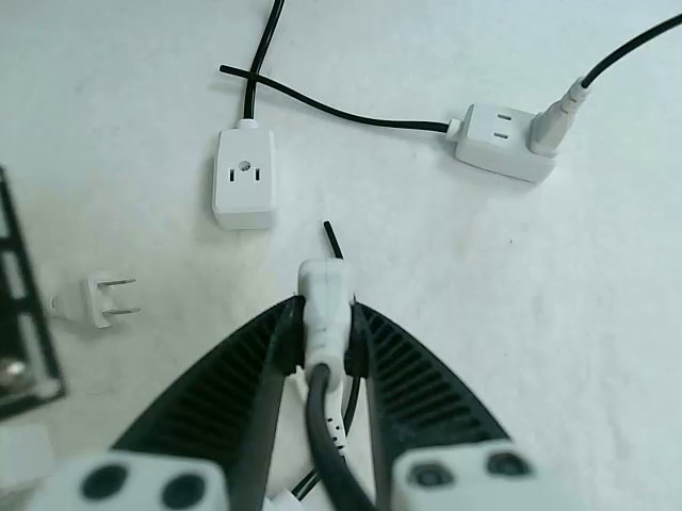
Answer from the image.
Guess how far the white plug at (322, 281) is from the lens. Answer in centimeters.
Somewhere near 13.7 centimeters.
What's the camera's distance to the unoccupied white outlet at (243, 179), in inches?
Close to 9.0 inches.
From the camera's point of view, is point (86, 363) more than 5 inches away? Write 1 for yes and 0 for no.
1
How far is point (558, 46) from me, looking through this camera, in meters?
0.291 meters, roughly.
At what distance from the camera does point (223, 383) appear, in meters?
Roughly 0.098 meters from the viewpoint.
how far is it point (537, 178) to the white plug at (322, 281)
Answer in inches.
I get 6.3 inches.
